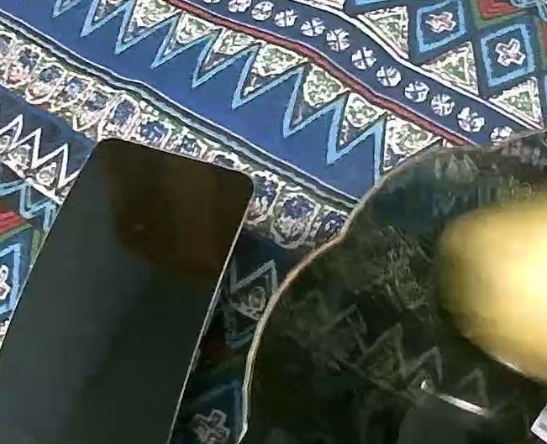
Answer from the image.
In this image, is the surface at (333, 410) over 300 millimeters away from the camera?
nope
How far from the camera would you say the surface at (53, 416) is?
161 millimeters
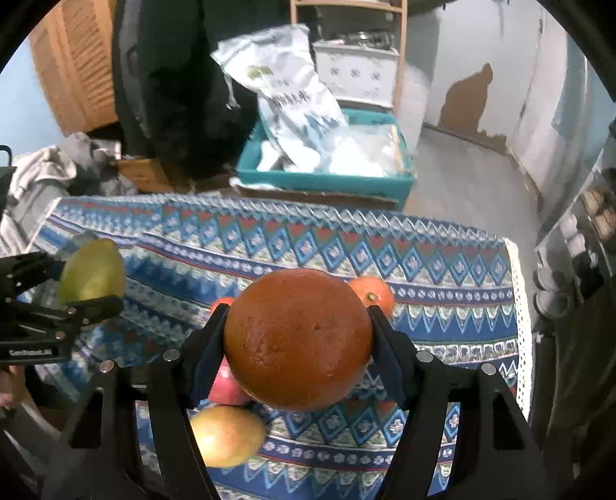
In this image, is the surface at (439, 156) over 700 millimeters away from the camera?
yep
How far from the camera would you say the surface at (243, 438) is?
151 millimeters
